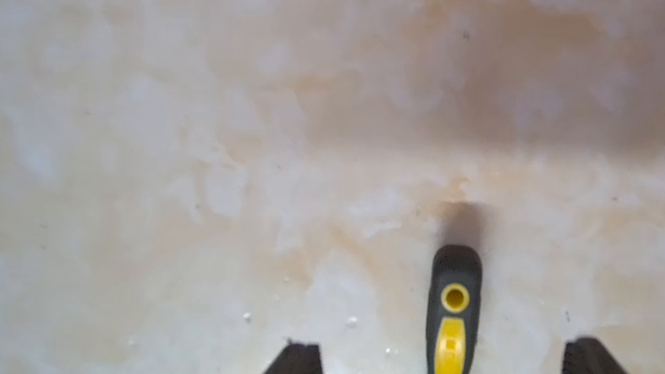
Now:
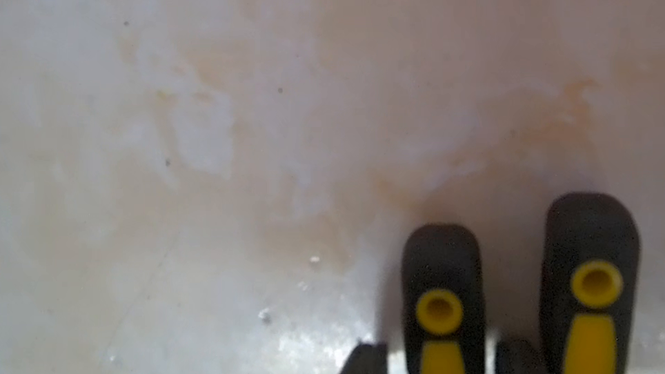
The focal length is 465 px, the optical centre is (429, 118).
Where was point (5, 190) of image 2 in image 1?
[79, 216]
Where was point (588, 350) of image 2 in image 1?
[448, 341]
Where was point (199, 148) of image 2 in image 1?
[220, 199]
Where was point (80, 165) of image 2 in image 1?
[136, 203]
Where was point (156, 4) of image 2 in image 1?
[207, 107]
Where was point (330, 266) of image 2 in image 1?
[297, 284]
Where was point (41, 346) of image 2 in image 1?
[80, 332]
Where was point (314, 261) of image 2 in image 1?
[286, 280]
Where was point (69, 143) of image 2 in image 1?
[132, 188]
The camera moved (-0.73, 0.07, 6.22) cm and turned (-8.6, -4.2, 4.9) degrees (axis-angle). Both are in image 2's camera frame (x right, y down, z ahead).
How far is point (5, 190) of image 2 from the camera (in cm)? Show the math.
In image 1: (79, 216)
Lens distortion: small
Corrected for the turn = (79, 216) rotated by (8.6, 4.2, -4.9) degrees = (143, 168)
Parallax in x = 143 - 5 = 138 px
Pixels from centre = 143 - 429 = -286 px
Depth = (focal length * move right - pixels from centre * move ahead) / parallax = (465 * (-0.73) - (-286) * 6.22) / 138 = (-339.45 - (-1778.92)) / 138 = 1439.47 / 138 = 10.4 cm
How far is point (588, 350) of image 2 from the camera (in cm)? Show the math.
In image 1: (448, 341)
Lens distortion: small, but non-square pixels can throw off triangulation
Depth: about 8.2 cm
